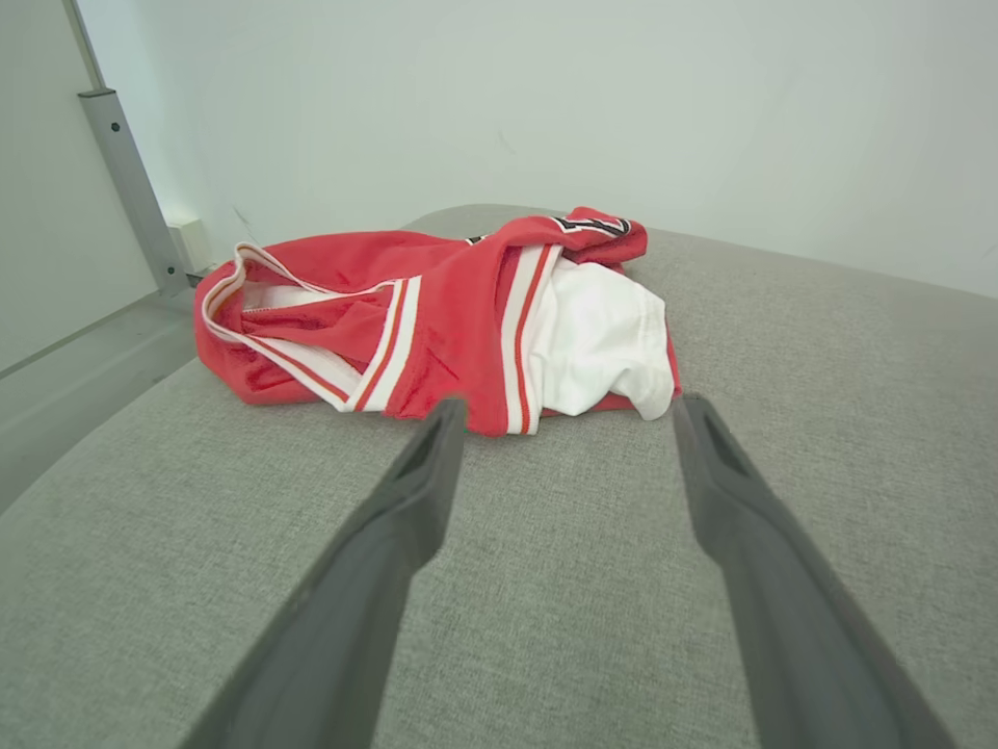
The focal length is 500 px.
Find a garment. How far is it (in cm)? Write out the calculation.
Position in the image: (376, 320)
Edges: (201, 358), (663, 309)
Size in pixels = √((663 − 201)² + (358 − 309)²) = 465 px
Actual size ≈ 24.7 cm
Distance from the camera = focal length × actual size ÷ size in pixels = 500 × 24.7 ÷ 465 = 26.6 cm
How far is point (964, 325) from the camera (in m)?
0.341
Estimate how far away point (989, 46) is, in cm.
44.4
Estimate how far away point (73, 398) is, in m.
0.753
